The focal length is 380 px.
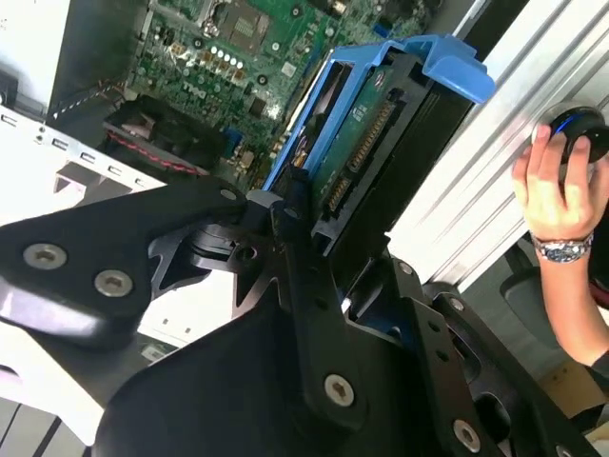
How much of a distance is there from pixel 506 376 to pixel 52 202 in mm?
580

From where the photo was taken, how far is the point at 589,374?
5.996ft

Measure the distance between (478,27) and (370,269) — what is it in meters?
0.201

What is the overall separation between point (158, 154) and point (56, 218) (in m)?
0.243

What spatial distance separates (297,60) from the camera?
395 mm

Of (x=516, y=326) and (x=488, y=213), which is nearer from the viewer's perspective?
(x=488, y=213)

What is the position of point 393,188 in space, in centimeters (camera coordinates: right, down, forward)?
(2.8, -1.2, 11.6)

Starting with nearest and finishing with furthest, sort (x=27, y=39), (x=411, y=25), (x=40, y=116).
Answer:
1. (x=27, y=39)
2. (x=40, y=116)
3. (x=411, y=25)

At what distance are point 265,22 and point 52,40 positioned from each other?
7.60 inches

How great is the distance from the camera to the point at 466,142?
457 millimetres

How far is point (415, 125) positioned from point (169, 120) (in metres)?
0.301

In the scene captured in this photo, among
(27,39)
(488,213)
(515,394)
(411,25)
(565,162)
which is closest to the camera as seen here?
(515,394)

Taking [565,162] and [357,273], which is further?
[565,162]

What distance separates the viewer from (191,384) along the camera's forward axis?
0.062m

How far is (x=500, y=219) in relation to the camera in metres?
0.513

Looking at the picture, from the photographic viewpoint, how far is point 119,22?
1.097 feet

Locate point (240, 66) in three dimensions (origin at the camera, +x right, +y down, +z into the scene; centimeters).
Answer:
(-6.5, -16.7, 39.1)

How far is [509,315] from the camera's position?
177.4 centimetres

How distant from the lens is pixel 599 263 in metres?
0.742

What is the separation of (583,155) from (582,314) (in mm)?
294

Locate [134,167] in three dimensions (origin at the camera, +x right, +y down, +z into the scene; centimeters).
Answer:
(-13.4, -4.7, 29.9)

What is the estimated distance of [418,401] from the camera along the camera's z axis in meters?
0.076

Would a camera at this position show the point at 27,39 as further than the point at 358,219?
Yes
